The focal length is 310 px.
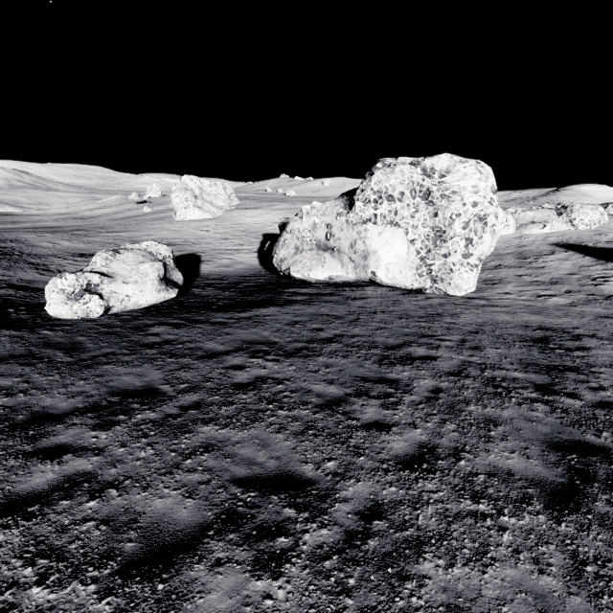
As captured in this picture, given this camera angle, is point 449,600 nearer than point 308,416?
Yes

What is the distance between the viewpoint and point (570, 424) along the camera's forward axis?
657cm

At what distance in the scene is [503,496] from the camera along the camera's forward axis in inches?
187

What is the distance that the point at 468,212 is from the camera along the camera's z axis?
14969 mm

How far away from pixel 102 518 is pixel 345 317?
10535 mm

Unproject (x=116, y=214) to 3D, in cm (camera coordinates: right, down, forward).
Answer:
(-4877, -2371, 7862)

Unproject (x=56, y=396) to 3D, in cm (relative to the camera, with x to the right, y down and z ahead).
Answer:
(-547, 196, 670)

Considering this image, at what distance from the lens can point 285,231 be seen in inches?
872

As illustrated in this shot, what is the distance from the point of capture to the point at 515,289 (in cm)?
1809

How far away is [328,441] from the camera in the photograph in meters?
5.75

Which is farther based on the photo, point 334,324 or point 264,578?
point 334,324

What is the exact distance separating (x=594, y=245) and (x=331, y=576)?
113 ft

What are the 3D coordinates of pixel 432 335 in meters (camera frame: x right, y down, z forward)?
(4.69, 1.09, 11.41)

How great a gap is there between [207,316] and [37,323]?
5.88 meters

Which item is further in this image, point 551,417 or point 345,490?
point 551,417

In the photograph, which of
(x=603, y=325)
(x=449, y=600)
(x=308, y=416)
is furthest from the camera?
(x=603, y=325)

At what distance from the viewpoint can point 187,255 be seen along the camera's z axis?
3397 centimetres

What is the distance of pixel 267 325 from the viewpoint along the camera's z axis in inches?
479

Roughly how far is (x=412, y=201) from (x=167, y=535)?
1625cm

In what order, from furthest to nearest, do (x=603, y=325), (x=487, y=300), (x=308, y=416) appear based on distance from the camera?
(x=487, y=300), (x=603, y=325), (x=308, y=416)

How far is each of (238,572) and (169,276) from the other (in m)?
14.5

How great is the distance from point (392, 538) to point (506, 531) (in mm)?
1622

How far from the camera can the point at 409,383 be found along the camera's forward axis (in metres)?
7.98
